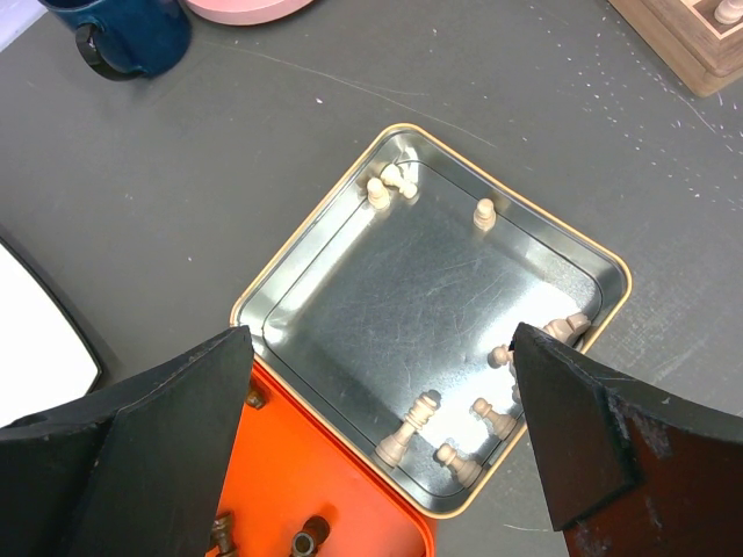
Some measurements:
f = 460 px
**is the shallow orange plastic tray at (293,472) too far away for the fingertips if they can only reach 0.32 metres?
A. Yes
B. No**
B.

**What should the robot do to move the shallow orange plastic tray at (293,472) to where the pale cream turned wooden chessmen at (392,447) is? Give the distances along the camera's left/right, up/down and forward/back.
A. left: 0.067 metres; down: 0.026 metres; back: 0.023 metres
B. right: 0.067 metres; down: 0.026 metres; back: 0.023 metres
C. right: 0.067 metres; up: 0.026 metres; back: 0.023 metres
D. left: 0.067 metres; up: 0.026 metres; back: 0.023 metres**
C.

